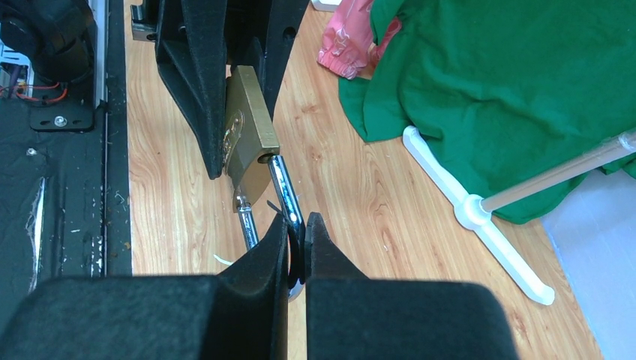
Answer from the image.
In camera coordinates, the point at <520, 203> has a depth of 21.9 inches.
In camera coordinates, the point at <91, 260> has a depth of 15.1 inches.
In camera coordinates, the point at <256, 265> has a depth of 3.3 inches.
In camera coordinates, the point at <561, 274> has a depth of 23.1 inches.
In camera coordinates, the point at <175, 264> has a depth of 16.1 inches.
In camera coordinates, the point at <533, 167> has a depth of 20.4 inches.
The distance from the camera to the point at <258, 151> is 5.6 inches.
